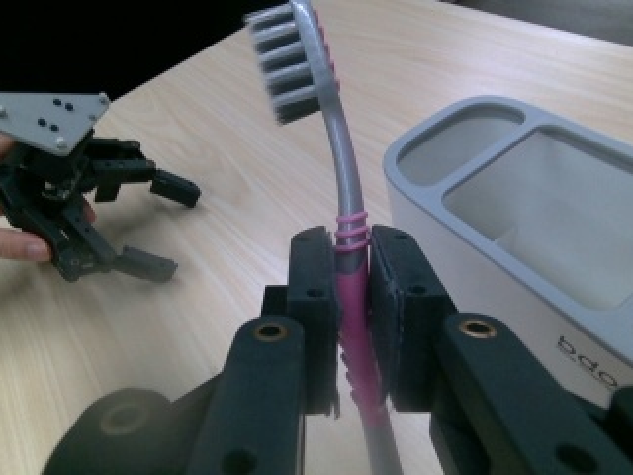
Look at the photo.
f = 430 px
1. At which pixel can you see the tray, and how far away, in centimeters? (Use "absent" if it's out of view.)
487,246, 15.5 centimetres
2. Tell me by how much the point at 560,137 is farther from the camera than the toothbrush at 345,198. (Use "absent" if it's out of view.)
Taking the toothbrush at 345,198 as the reference, the point at 560,137 is farther away by 9.2 centimetres.
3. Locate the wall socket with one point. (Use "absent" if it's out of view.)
absent
